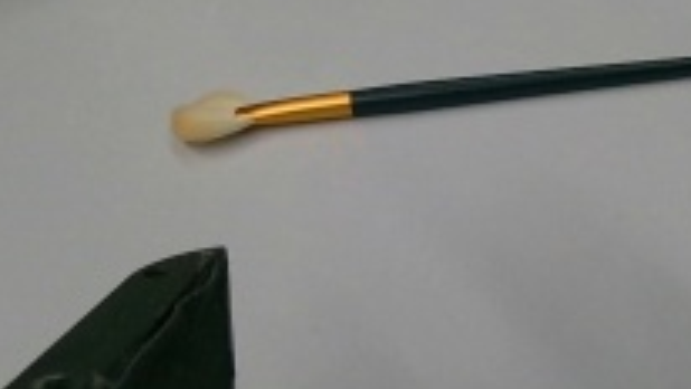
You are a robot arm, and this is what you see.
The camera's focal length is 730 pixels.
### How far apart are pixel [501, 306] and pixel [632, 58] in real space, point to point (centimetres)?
10.1 centimetres.

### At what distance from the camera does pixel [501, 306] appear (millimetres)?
165 millimetres.

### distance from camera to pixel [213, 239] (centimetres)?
19.7 centimetres.

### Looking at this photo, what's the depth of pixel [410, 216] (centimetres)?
19.0 centimetres.

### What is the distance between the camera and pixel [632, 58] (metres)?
0.218 metres.

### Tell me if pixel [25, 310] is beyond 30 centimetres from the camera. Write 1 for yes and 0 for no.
0

